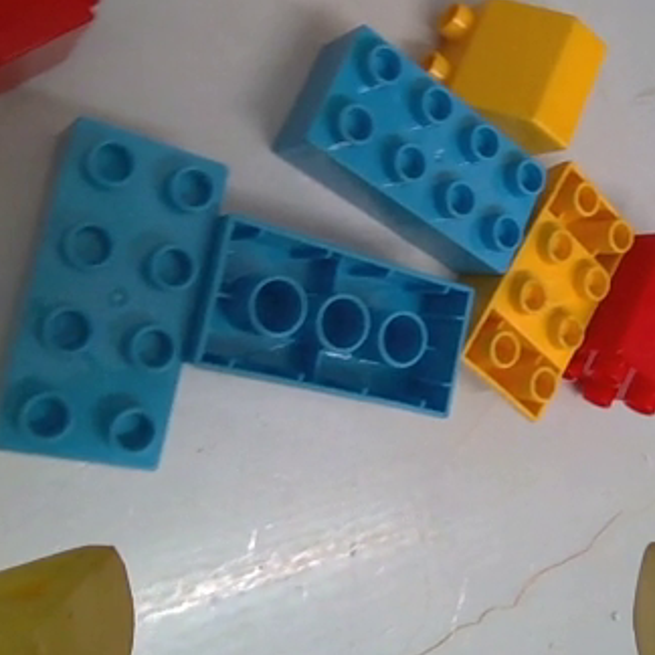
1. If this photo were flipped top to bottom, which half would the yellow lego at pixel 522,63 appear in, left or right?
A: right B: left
A
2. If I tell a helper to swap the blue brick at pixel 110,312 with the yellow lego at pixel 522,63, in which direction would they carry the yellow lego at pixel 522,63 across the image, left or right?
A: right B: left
B
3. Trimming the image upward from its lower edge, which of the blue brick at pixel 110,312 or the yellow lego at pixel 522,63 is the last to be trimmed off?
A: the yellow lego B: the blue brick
A
